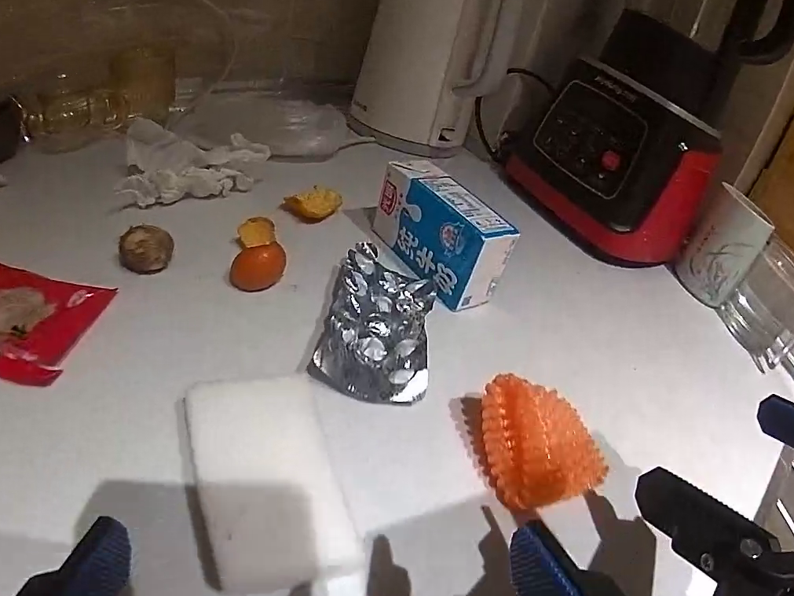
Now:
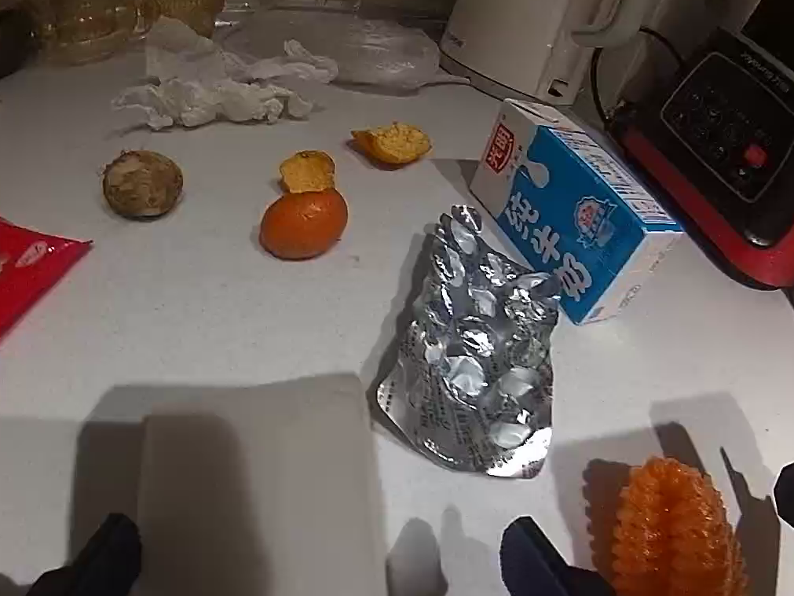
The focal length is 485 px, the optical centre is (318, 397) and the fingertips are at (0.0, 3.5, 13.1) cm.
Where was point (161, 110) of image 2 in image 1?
[145, 192]
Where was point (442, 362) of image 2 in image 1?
[355, 341]
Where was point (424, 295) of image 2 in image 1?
[339, 301]
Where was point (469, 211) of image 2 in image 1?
[368, 245]
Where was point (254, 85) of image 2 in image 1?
[211, 169]
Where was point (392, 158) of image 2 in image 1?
[314, 214]
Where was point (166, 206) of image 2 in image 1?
[165, 262]
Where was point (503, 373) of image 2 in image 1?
[397, 344]
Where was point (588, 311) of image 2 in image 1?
[459, 301]
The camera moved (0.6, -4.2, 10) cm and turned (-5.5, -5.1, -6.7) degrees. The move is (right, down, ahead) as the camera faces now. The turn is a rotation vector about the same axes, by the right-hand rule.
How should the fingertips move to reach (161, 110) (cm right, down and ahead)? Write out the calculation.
In image 1: (145, 192)
Lens distortion: too large to triangulate
Depth ≈ 22.9 cm
Right of the camera ≈ -8.9 cm
Down from the camera ≈ -16.2 cm
Offset = (right, down, depth) − fingertips = (-8.9, -16.2, 22.9) − (0.0, 3.5, 13.1) = (-8.9, -19.7, 9.8) cm
Is that point where the fingertips would close? no
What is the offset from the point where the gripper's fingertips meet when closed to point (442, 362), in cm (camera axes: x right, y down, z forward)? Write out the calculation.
In image 1: (355, 341)
Lens distortion: small
Corrected for the turn = (355, 341) rotated by (5.5, 5.1, 6.7) degrees = (409, 300)
Shift in y = 300 − 362 = -62 px
Pixels from centre = 300 − 397 = -97 px
Depth = (focal length × move down − pixels from centre × move ahead) ÷ shift = (485 × (-4.2) − (-97) × 10) ÷ (-62) = (-2037 − (-970)) ÷ (-62) = -1067 ÷ (-62) = 17.2 cm
Right of the camera = (x − centre x) × depth ÷ focal length = (442 − 318) × 17.2 ÷ 485 = 4.4 cm
Down from the camera = (y − centre y) × depth ÷ focal length = (362 − 397) × 17.2 ÷ 485 = -1.2 cm
Offset = (right, down, depth) − fingertips = (4.4, -1.2, 17.2) − (0.0, 3.5, 13.1) = (4.4, -4.7, 4.1) cm
Is that point where the fingertips would close? no
